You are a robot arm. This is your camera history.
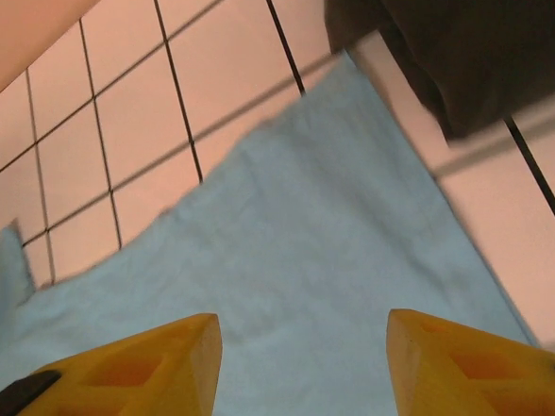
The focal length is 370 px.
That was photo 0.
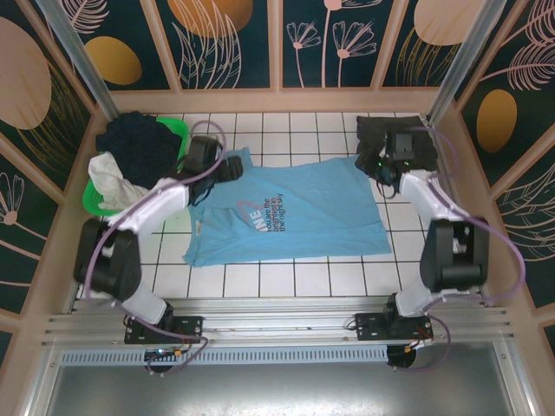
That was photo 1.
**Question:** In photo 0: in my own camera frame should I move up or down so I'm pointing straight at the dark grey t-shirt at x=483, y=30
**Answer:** Up.

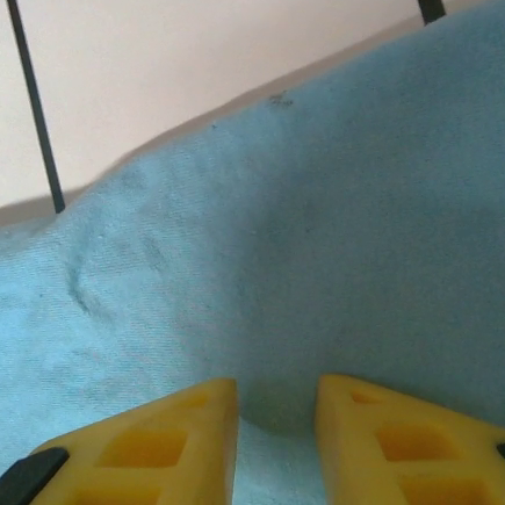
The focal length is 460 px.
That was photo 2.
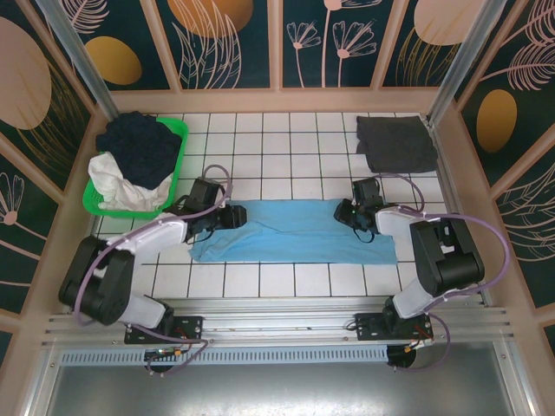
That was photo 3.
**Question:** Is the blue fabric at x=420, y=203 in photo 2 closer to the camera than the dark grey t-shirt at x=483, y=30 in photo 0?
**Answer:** Yep.

